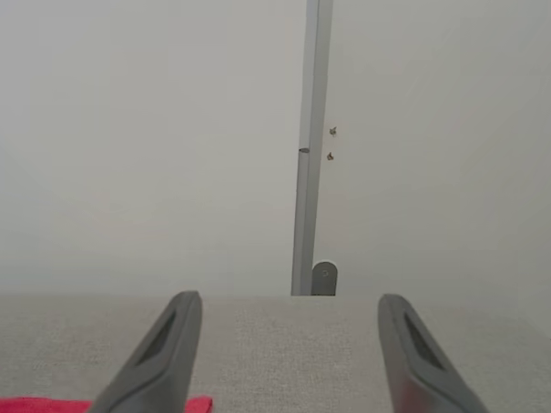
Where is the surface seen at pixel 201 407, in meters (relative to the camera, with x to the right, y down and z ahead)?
(-0.048, 0.134, 0.291)

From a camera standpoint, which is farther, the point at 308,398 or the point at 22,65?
the point at 22,65

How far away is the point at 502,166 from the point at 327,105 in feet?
0.948

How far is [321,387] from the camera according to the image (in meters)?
0.333

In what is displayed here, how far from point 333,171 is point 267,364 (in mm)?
392

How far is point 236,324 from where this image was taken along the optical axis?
1.323 feet

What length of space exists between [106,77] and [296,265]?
0.374 meters

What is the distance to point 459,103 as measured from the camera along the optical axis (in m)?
0.641

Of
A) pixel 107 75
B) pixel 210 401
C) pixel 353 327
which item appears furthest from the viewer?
pixel 107 75

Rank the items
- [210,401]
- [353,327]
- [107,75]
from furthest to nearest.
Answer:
[107,75]
[353,327]
[210,401]

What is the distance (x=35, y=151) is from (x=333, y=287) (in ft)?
1.646

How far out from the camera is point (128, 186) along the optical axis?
0.618 m

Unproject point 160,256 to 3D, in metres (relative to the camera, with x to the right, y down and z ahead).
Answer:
(-0.169, 0.077, 0.668)

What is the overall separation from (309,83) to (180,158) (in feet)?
0.637

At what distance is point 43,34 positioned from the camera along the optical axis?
530 millimetres

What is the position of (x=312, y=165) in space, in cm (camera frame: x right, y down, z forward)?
(5.4, -5.7, 63.7)

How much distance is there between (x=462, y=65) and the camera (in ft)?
2.024

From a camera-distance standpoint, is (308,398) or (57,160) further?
(57,160)

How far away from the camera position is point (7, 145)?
0.587 metres

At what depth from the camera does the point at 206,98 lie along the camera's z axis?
1.869 feet

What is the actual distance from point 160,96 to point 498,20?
0.450 m

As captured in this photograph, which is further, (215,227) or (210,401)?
(215,227)

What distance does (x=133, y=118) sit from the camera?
0.578 metres
